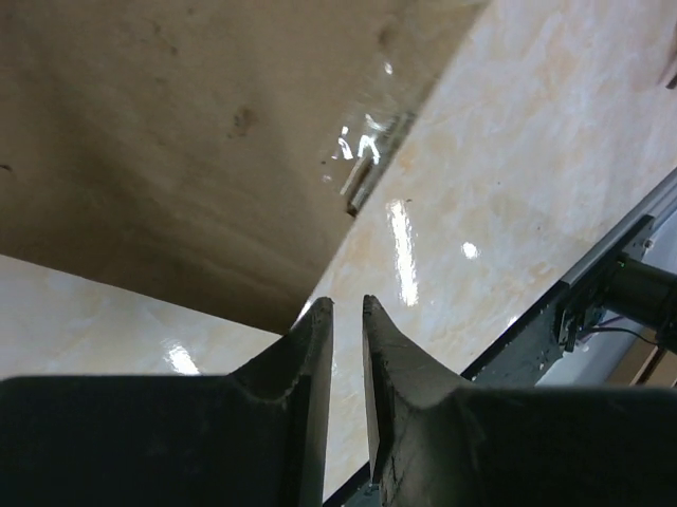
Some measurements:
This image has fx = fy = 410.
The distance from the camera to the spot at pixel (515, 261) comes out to 318 millimetres.
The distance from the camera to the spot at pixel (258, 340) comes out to 184 millimetres.
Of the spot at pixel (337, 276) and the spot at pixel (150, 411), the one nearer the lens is the spot at pixel (150, 411).
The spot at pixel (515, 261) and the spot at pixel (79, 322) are 287 millimetres apart.
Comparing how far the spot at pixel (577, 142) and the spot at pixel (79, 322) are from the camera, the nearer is the spot at pixel (79, 322).
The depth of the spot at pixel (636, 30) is 293 millimetres.
